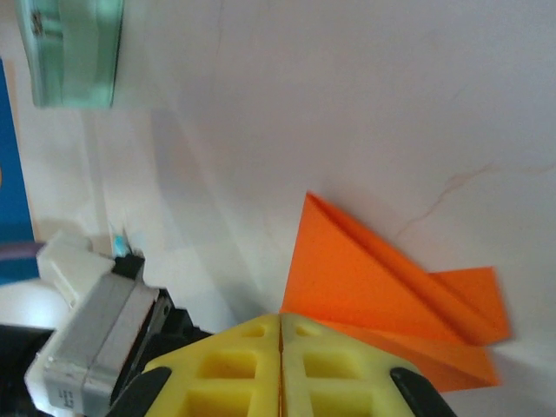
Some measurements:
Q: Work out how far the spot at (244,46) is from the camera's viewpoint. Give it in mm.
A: 182 mm
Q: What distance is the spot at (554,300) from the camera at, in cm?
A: 8.3 cm
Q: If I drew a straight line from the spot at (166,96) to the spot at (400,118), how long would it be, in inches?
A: 9.3 in
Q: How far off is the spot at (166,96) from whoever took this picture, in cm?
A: 29.4 cm
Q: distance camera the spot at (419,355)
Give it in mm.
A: 113 mm
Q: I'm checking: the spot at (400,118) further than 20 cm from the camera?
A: No
